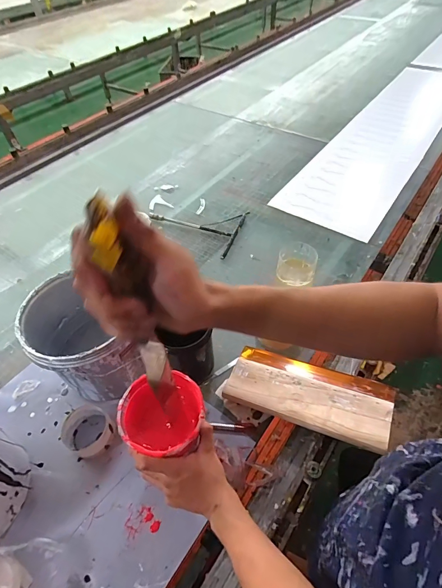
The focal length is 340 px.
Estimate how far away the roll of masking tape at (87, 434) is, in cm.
61.8
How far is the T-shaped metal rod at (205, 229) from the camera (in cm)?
101.2
